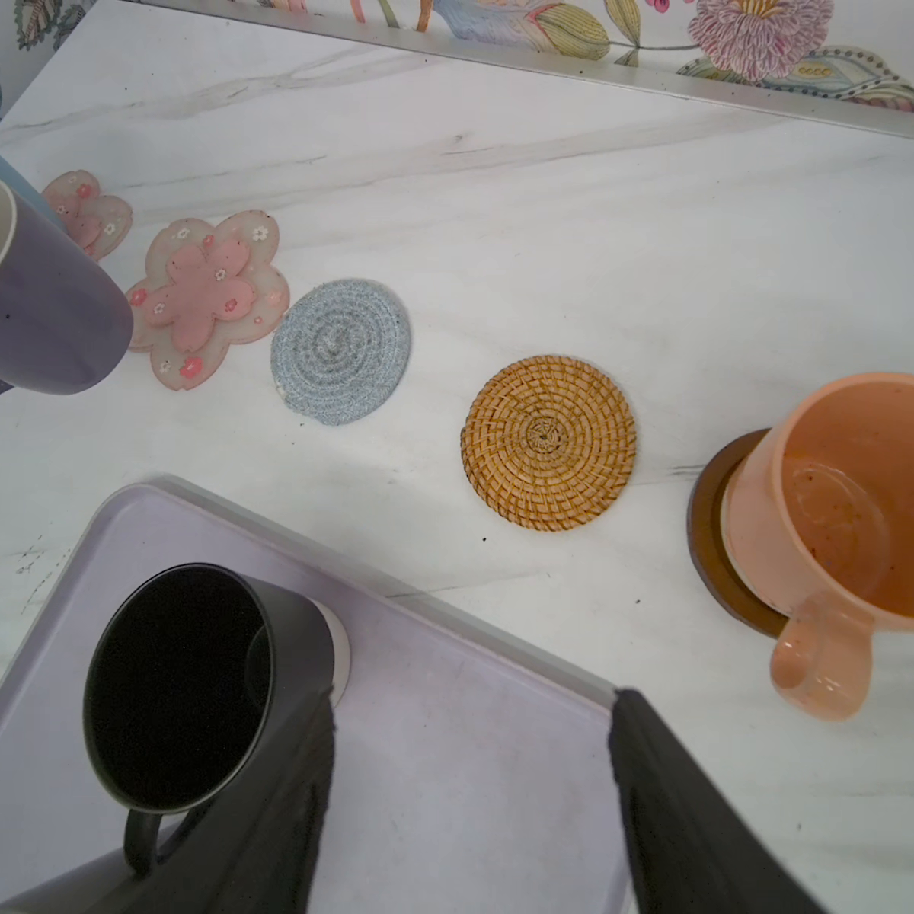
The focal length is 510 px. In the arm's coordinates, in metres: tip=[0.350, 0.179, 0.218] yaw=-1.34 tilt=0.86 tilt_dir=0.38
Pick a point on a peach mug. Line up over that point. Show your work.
Peach mug: at (886, 506)
Where the gripper would land: (534, 685)
Offset right in the picture ≈ 0.180 m
Offset up in the picture ≈ 0.080 m
Picture right, in the arm's axes = (cos(yaw), sin(yaw)) = (cos(-1.34), sin(-1.34)) = (0.229, -0.973)
Picture up, in the arm's axes = (-sin(yaw), cos(yaw)) = (0.973, 0.229)
Move = offset right × picture right + offset up × picture up = 0.180 × (0.229, -0.973) + 0.080 × (0.973, 0.229) = (0.119, -0.157) m
New position = tip + move = (0.350, 0.179) + (0.119, -0.157) = (0.469, 0.022) m
Length of the move = √(0.119² + (-0.157)²) = 0.197 m
Lined up before the move (within 0.02 m)? 0.197 ≥ 0.02, so no
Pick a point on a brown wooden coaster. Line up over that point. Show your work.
Brown wooden coaster: at (704, 515)
Where the gripper would land: (534, 685)
Offset right in the picture ≈ 0.099 m
Offset up in the picture ≈ 0.083 m
Picture right, in the arm's axes = (cos(yaw), sin(yaw)) = (cos(-1.34), sin(-1.34)) = (0.229, -0.973)
Picture up, in the arm's axes = (-sin(yaw), cos(yaw)) = (0.973, 0.229)
Move = offset right × picture right + offset up × picture up = 0.099 × (0.229, -0.973) + 0.083 × (0.973, 0.229) = (0.103, -0.077) m
New position = tip + move = (0.350, 0.179) + (0.103, -0.077) = (0.453, 0.102) m
Length of the move = √(0.103² + (-0.077)²) = 0.129 m
Lined up before the move (within 0.02 m)? 0.129 ≥ 0.02, so no
